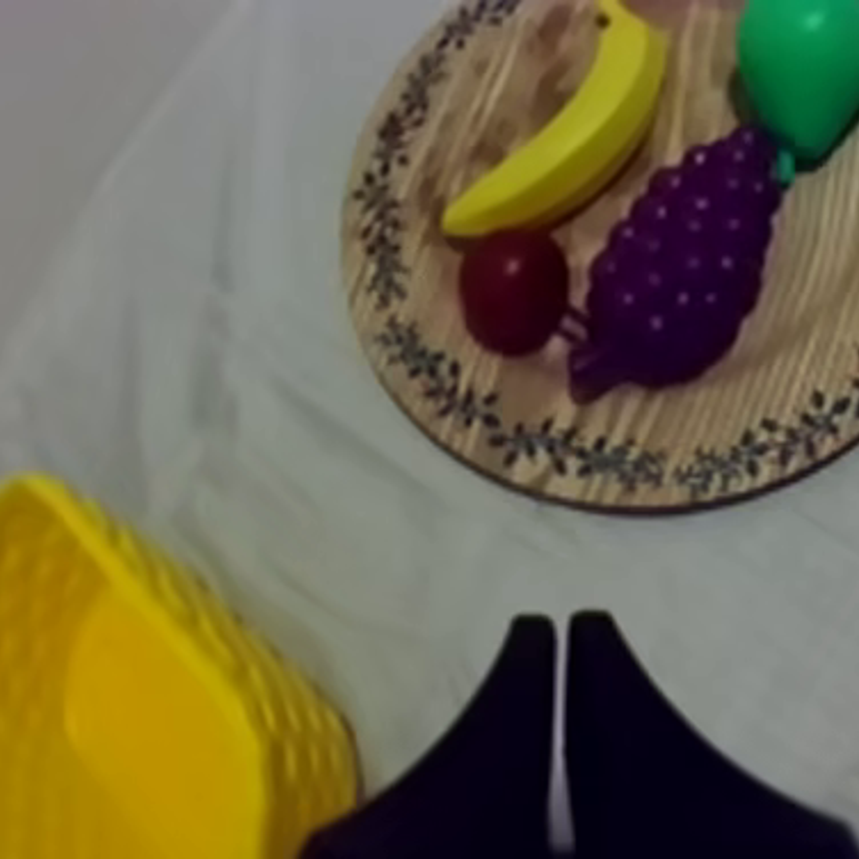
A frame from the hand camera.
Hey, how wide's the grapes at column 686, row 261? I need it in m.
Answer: approximately 0.071 m
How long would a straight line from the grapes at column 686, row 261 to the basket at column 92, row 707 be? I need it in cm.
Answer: approximately 40.1 cm
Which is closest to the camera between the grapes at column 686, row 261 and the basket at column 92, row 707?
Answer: the grapes
